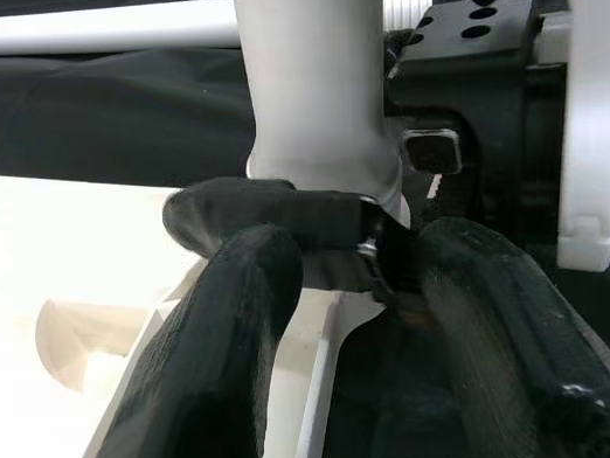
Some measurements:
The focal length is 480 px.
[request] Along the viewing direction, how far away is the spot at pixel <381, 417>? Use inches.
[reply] about 5.9 in
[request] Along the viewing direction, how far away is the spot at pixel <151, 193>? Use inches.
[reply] about 7.6 in
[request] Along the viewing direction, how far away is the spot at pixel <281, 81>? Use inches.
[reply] about 5.0 in
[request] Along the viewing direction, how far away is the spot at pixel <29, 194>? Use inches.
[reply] about 7.9 in
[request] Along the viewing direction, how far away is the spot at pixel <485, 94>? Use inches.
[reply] about 3.9 in
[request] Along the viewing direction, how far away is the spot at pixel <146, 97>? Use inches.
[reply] about 12.1 in
